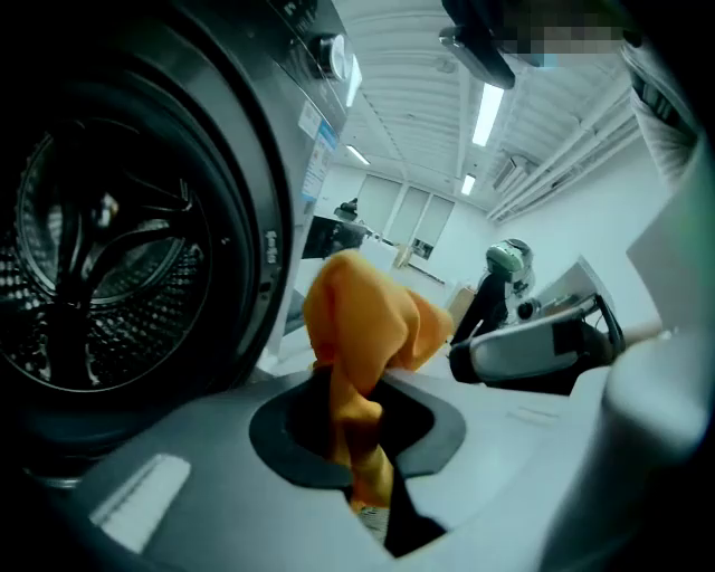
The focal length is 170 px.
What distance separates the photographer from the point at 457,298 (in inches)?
78.19

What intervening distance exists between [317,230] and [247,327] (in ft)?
1.236

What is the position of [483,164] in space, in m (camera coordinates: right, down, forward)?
(2.436, -2.247, 2.310)

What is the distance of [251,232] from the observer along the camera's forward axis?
0.180 m

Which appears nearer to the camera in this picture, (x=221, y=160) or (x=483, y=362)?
(x=483, y=362)

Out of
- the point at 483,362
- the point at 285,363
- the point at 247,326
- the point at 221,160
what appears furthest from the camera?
the point at 285,363

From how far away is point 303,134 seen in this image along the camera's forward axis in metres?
0.150

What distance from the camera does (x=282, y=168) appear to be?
0.153 m

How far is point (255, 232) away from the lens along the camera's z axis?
0.602 ft

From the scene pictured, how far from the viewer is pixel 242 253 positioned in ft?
0.587

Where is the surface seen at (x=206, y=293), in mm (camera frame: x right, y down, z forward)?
(-248, 16, 231)

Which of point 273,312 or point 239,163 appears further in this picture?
point 273,312

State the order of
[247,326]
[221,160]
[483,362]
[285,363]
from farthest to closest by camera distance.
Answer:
1. [285,363]
2. [247,326]
3. [221,160]
4. [483,362]

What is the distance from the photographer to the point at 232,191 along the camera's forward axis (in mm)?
132

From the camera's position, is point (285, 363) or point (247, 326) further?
point (285, 363)

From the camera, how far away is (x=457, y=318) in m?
1.974

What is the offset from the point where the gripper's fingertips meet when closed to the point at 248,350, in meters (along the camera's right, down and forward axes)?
(-0.199, 0.068, 0.157)

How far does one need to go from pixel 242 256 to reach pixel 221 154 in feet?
0.374

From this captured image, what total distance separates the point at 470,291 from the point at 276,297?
2.285 m

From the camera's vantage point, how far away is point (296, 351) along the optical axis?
1.054 m

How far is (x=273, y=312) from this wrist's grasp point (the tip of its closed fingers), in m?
0.236

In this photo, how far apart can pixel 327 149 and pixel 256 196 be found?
0.439 feet

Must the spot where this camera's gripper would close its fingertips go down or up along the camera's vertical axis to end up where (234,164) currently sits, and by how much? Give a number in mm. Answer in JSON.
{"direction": "up", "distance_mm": 163}

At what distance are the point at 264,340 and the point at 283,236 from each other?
7.89 inches

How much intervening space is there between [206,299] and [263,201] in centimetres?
19.9

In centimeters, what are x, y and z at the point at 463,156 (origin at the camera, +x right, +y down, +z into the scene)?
(193.9, -225.7, 225.8)

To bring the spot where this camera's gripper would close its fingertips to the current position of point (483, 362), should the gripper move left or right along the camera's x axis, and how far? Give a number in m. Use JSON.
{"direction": "right", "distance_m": 0.054}
